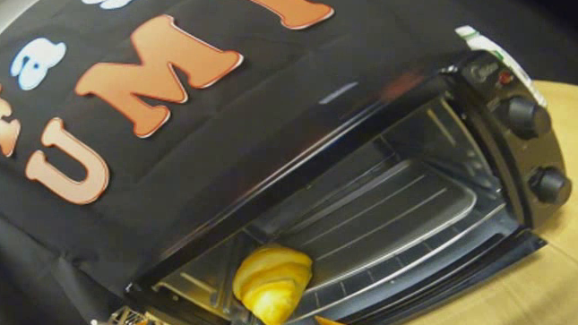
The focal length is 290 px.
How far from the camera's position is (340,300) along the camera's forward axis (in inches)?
8.65

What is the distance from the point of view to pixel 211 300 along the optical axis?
21.8 centimetres

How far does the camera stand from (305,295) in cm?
24.3

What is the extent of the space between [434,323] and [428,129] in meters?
0.189

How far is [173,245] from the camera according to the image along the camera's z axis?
0.549 ft

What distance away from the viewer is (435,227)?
0.734ft

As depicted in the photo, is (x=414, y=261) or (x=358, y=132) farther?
(x=414, y=261)

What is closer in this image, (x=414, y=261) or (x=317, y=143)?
(x=317, y=143)

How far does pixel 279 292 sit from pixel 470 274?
0.548 ft

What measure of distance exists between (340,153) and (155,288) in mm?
170

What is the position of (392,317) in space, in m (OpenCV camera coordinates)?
(0.094, 0.137, 0.194)

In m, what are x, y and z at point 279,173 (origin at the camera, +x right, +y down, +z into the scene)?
(-0.005, 0.007, 0.158)

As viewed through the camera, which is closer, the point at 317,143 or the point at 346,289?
the point at 317,143

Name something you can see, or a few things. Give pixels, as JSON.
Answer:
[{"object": "toaster oven", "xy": [366, 202]}]

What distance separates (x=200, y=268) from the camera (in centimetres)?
24.0

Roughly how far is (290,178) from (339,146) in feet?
0.109

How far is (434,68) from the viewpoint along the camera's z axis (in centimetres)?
15.5

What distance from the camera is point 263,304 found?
8.34 inches
